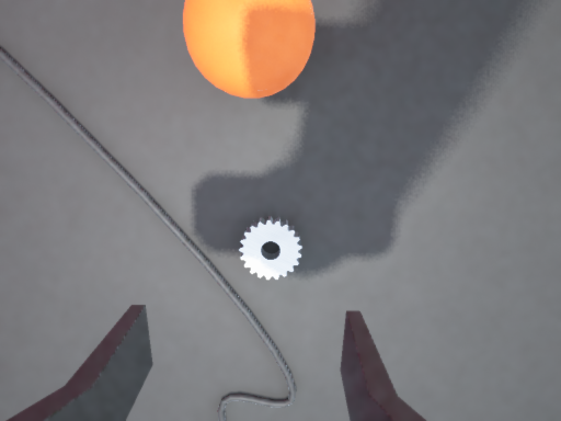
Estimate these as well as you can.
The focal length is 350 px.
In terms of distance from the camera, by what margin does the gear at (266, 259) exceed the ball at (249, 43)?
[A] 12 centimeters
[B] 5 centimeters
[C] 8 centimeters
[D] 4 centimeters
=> C
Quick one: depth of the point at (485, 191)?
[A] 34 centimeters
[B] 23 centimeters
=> B
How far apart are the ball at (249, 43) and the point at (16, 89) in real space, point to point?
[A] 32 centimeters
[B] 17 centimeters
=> B
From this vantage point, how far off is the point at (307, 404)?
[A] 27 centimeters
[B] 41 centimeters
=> A
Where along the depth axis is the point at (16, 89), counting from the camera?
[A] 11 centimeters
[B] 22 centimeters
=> B
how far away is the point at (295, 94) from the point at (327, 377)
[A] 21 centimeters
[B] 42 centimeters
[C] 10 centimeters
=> A
